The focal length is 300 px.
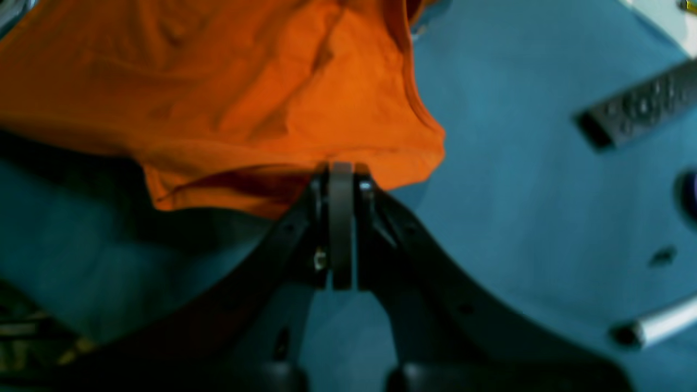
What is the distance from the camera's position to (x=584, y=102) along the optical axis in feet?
0.872

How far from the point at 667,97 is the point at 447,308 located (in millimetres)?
332

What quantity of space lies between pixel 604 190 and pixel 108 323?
0.447m

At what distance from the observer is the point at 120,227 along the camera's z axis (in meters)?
0.292

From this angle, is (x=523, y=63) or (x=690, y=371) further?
(x=523, y=63)

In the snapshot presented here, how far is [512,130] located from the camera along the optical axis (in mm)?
267

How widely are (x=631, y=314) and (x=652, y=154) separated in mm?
134

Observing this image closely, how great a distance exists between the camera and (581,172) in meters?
0.249

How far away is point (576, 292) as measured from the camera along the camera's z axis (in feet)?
0.742

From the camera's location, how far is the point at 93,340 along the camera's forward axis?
0.875ft

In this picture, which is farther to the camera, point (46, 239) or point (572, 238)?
point (46, 239)

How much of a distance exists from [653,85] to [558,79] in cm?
7.2

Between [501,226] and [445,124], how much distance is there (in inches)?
4.06

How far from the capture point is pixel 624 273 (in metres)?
0.225

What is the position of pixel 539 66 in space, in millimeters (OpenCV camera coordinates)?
(180, -123, 280)

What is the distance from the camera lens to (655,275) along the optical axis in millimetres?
222

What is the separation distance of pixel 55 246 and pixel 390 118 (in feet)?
1.156

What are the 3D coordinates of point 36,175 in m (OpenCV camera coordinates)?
(-0.344, -0.024, 0.323)

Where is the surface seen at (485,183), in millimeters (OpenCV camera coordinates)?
(117, -11, 257)

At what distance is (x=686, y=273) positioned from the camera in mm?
220

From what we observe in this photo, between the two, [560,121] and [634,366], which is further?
[560,121]
